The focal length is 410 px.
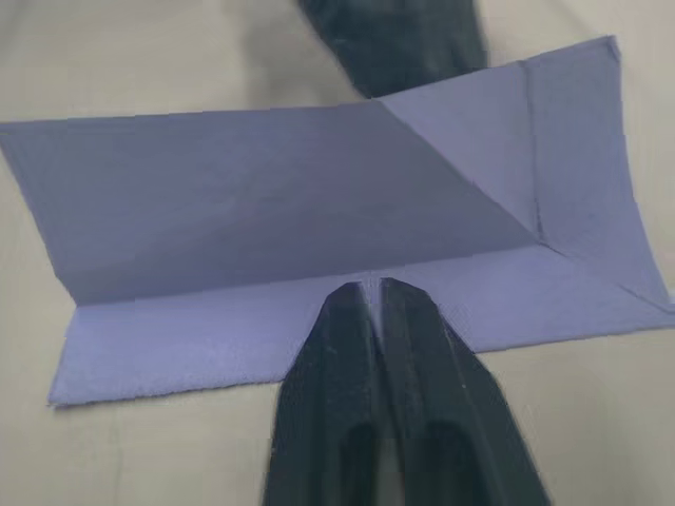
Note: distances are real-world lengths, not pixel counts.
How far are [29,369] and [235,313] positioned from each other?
1.88 inches

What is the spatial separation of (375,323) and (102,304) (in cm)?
7.2

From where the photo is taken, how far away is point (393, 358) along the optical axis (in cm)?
6.7

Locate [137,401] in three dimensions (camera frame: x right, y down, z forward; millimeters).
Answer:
(-45, 34, 92)

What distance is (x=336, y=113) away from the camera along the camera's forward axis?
90 mm

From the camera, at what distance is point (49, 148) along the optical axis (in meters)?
0.083

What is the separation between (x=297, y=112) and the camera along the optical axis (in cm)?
8.8

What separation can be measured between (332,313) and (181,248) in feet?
0.147

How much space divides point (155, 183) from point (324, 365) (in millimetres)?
56

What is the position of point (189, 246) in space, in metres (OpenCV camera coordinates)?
(-0.037, -0.001, 0.103)

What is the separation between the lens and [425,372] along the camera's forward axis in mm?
64

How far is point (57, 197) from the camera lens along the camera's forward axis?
0.291ft

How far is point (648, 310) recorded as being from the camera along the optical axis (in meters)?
0.099

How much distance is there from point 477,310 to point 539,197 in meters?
0.039

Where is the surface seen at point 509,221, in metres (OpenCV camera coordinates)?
(0.047, -0.008, 0.112)

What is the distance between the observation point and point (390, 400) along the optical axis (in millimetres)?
62

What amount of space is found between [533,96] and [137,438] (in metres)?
0.125

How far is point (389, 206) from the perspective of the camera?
104mm
